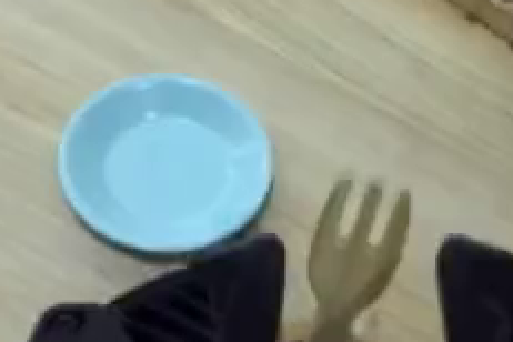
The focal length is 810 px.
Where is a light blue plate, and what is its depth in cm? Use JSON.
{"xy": [165, 149], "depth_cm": 31.7}
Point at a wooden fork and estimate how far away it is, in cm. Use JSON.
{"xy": [354, 263], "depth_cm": 22.3}
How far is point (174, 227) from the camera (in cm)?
30.0
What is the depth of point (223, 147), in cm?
32.2
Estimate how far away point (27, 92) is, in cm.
32.2
